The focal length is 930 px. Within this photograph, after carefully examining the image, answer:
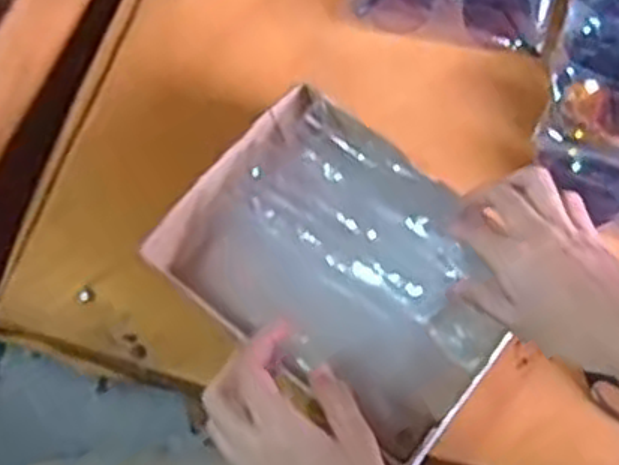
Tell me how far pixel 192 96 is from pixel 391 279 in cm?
22.2

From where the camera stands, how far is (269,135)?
1.987ft

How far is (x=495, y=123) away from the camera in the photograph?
649mm

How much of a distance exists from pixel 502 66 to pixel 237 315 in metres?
0.252

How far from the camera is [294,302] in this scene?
590 millimetres

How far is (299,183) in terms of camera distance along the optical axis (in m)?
0.590

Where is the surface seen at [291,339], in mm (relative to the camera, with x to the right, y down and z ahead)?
(-8, 64, 589)

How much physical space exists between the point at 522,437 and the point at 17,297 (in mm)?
335

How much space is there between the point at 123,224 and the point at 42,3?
0.175m

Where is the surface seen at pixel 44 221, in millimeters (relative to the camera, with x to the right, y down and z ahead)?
(-172, -10, 669)

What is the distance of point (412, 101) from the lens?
0.663 metres

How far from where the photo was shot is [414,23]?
0.659 meters

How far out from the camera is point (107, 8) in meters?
0.729

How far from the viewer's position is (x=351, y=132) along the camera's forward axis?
1.947 feet

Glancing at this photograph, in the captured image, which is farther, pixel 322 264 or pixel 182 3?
pixel 182 3

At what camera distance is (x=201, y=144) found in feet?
2.260

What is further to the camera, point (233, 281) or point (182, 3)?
point (182, 3)

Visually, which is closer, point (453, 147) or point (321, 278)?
point (321, 278)

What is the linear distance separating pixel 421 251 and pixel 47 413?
0.909 meters

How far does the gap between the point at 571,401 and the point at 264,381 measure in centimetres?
19.8

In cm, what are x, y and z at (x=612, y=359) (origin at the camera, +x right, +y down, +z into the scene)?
(14.6, 6.2, 44.0)
